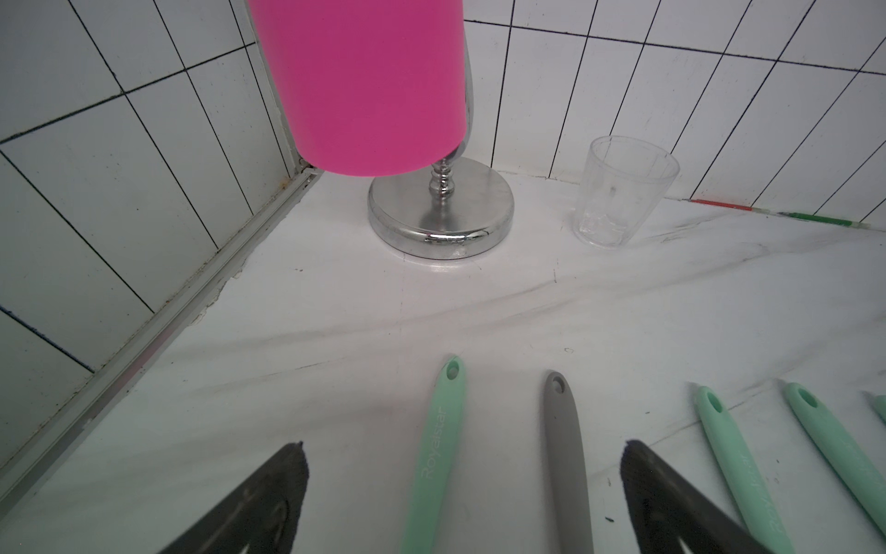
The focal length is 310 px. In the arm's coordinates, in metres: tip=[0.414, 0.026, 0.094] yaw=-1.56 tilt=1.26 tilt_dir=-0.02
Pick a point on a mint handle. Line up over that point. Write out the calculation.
Mint handle: pixel (438, 432)
Where the gripper would land: (444, 512)
Offset right in the picture ≈ -0.005 m
Offset up in the picture ≈ 0.033 m
Picture right, in the arm's axes = (cos(yaw), sin(yaw)) = (cos(-1.56), sin(-1.56)) = (0.011, -1.000)
Picture up, in the arm's axes = (-sin(yaw), cos(yaw)) = (1.000, 0.011)
Move = offset right * picture right + offset up * picture up = -0.005 * (0.011, -1.000) + 0.033 * (1.000, 0.011) = (0.033, 0.005) m
Target = tip + move = (0.414, 0.026) + (0.033, 0.005) = (0.447, 0.031) m
Length of the move = sqrt(0.033^2 + 0.005^2) = 0.033 m
Already lined up (within 0.02 m)? 0.033 >= 0.02, so no
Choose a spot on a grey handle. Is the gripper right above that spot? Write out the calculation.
Grey handle: pixel (566, 441)
Where the gripper would land: (444, 512)
Offset right in the picture ≈ 0.066 m
Offset up in the picture ≈ 0.029 m
Picture right, in the arm's axes = (cos(yaw), sin(yaw)) = (cos(-1.56), sin(-1.56)) = (0.011, -1.000)
Picture up, in the arm's axes = (-sin(yaw), cos(yaw)) = (1.000, 0.011)
Move = offset right * picture right + offset up * picture up = 0.066 * (0.011, -1.000) + 0.029 * (1.000, 0.011) = (0.030, -0.066) m
Target = tip + move = (0.414, 0.026) + (0.030, -0.066) = (0.444, -0.040) m
Length of the move = sqrt(0.030^2 + (-0.066)^2) = 0.072 m
Lined up (within 0.02 m)? 0.072 >= 0.02, so no
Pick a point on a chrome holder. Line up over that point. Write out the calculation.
Chrome holder: pixel (441, 216)
Where the gripper would land: (444, 512)
Offset right in the picture ≈ -0.009 m
Offset up in the picture ≈ 0.201 m
Picture right, in the arm's axes = (cos(yaw), sin(yaw)) = (cos(-1.56), sin(-1.56)) = (0.011, -1.000)
Picture up, in the arm's axes = (-sin(yaw), cos(yaw)) = (1.000, 0.011)
Move = offset right * picture right + offset up * picture up = -0.009 * (0.011, -1.000) + 0.201 * (1.000, 0.011) = (0.201, 0.011) m
Target = tip + move = (0.414, 0.026) + (0.201, 0.011) = (0.615, 0.037) m
Length of the move = sqrt(0.201^2 + 0.011^2) = 0.201 m
Already lined up (within 0.02 m)? 0.201 >= 0.02, so no
